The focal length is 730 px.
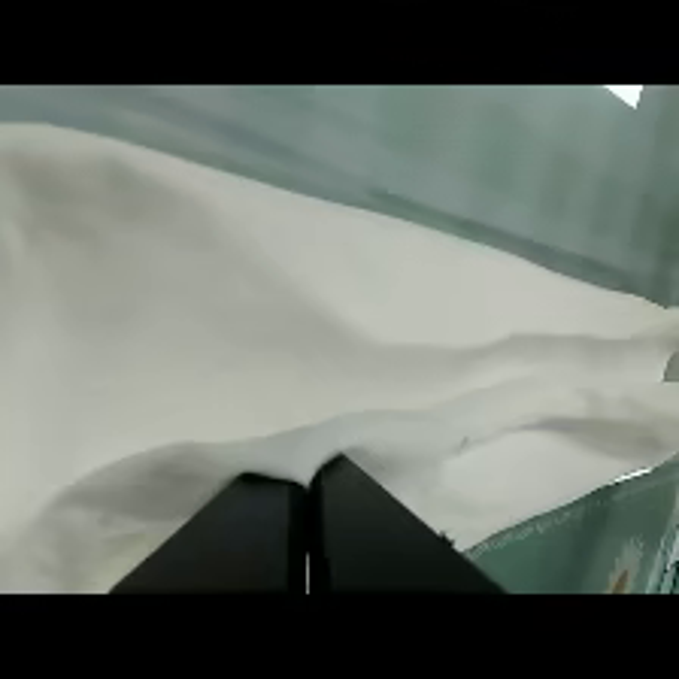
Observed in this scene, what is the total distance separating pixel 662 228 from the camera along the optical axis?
568 mm

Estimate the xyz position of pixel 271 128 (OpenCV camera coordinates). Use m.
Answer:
(-0.016, -0.081, 0.264)

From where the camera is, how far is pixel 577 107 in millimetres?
427

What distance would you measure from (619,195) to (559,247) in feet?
0.28

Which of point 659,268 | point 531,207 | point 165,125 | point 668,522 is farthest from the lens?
point 668,522

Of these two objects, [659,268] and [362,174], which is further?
[659,268]

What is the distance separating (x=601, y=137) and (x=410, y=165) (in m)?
0.20

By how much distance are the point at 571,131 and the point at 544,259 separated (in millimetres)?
75

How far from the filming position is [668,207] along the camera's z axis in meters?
0.57

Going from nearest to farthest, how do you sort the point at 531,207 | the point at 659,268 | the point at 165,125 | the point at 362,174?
the point at 165,125 < the point at 362,174 < the point at 531,207 < the point at 659,268

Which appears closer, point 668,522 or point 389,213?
point 389,213

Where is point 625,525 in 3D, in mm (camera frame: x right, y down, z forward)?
(296, 168, 697)

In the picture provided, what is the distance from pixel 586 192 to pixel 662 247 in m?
0.16

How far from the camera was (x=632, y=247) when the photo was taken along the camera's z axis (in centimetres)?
53.3

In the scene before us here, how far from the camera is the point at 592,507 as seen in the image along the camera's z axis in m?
0.62

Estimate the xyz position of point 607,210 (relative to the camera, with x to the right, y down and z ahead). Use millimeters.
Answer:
(196, -95, 489)

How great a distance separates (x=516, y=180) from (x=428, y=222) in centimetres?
9.0

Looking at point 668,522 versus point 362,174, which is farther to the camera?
point 668,522

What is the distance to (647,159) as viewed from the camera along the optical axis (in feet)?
1.69

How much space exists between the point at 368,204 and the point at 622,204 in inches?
10.76

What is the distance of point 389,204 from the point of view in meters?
0.32

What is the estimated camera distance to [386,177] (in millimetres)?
317

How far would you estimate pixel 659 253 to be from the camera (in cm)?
57.6
